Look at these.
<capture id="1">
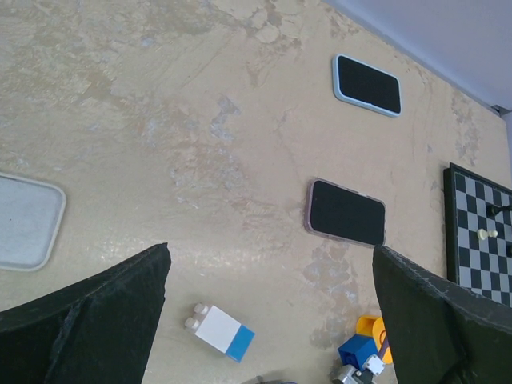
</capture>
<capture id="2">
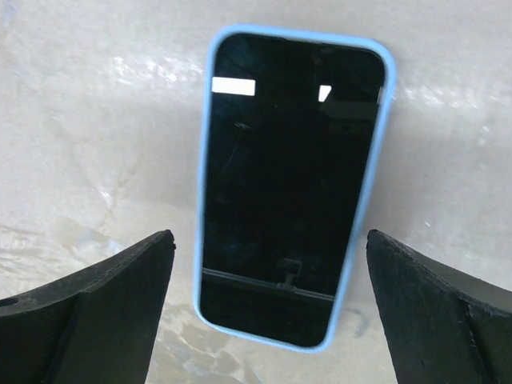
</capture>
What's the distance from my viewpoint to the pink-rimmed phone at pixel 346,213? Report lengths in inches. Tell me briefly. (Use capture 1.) Looks like 18.9 in.
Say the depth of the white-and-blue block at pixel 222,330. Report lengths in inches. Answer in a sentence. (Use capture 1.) The camera is 13.5 in from the white-and-blue block at pixel 222,330.
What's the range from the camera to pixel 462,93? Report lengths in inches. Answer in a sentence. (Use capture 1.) The depth is 28.8 in.
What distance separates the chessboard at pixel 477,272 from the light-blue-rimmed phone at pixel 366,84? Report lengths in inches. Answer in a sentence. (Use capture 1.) That's roughly 15.9 in.
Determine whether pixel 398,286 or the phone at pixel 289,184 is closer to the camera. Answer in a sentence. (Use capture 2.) Pixel 398,286 is nearer.
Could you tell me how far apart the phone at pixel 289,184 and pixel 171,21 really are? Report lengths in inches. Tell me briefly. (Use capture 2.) Best guess: 3.4 in.
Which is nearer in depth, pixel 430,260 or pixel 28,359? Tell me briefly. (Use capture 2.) Pixel 28,359, by the look of it.
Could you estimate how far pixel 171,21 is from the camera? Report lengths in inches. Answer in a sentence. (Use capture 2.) The depth is 6.0 in.
